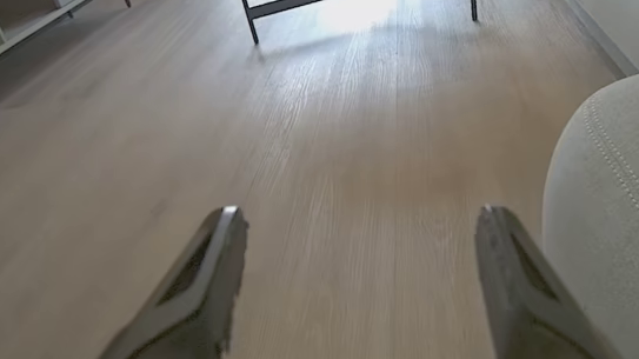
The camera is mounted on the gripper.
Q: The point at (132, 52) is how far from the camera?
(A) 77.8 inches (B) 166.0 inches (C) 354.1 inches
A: A
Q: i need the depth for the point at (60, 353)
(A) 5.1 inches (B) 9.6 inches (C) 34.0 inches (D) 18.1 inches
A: C
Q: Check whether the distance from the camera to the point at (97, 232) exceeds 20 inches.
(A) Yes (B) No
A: A
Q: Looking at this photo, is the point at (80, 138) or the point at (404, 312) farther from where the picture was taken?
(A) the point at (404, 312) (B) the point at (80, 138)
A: B
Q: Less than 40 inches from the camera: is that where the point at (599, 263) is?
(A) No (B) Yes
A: B
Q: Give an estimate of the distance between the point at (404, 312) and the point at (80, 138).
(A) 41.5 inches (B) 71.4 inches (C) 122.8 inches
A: A
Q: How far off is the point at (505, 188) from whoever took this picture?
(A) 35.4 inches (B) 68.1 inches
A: A
